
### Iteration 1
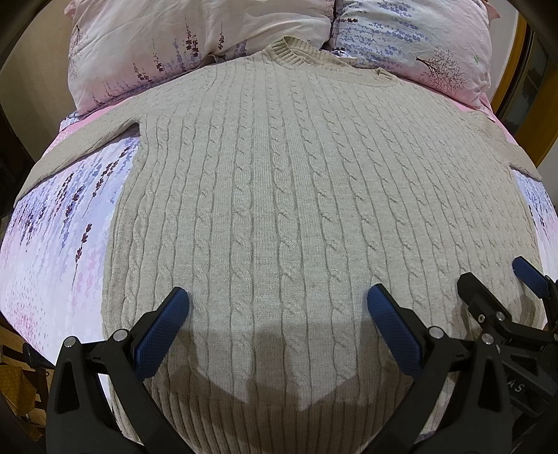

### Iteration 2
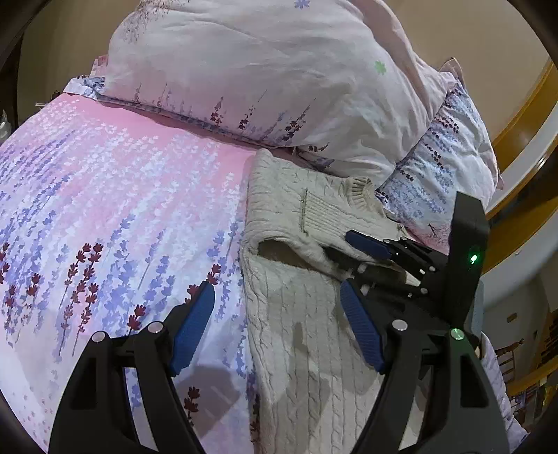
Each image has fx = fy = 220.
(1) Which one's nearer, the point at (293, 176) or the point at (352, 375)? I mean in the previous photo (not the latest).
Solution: The point at (352, 375) sits closer.
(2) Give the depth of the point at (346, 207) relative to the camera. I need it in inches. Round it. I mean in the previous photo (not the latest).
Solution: It's roughly 5 inches from the lens.

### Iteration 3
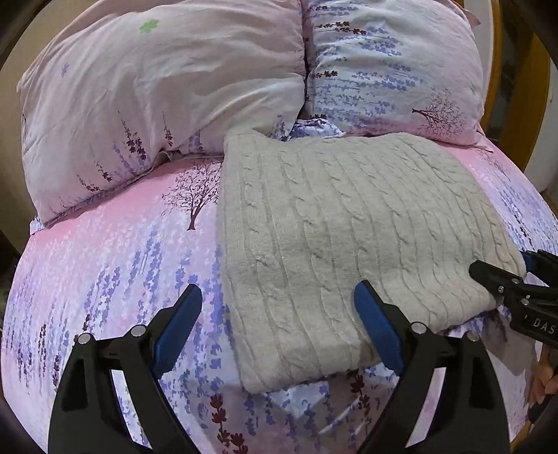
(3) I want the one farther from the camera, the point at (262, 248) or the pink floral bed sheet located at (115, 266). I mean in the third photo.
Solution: The pink floral bed sheet located at (115, 266) sits farther back.
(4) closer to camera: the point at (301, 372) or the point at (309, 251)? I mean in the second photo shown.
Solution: Going with the point at (301, 372).
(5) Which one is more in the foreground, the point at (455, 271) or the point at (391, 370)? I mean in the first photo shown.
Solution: Closer: the point at (391, 370)
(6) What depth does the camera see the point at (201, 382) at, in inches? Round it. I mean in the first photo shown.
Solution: It's 3 inches away.
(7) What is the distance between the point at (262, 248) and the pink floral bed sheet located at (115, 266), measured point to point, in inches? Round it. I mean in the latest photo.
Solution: My estimate is 7 inches.
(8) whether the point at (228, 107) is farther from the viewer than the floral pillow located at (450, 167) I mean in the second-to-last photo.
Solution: No
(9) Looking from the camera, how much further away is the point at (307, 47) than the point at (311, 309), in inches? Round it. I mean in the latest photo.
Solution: 5 inches farther.
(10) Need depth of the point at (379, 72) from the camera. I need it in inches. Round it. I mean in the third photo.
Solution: Maybe 9 inches.
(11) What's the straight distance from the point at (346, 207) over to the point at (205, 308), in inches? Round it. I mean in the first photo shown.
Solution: Close to 4 inches.
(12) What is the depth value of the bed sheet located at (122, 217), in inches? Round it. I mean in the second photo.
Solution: It's 6 inches away.
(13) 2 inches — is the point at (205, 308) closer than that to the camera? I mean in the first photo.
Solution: No
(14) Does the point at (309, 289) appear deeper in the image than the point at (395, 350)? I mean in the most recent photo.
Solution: Yes
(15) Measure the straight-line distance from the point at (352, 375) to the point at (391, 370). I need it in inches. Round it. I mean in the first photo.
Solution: Estimated: 1 inch.
